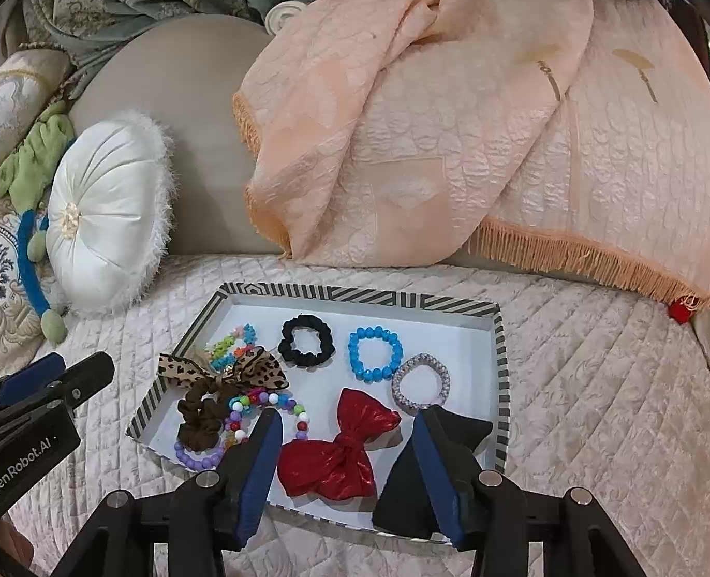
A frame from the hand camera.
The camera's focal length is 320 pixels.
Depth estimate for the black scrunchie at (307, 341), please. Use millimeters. About 338 mm
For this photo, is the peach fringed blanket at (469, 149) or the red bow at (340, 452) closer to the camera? The red bow
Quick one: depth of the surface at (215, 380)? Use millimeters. About 285 mm
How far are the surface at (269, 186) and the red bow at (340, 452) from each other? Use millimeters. About 325 mm
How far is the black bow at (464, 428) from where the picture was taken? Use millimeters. About 210 mm
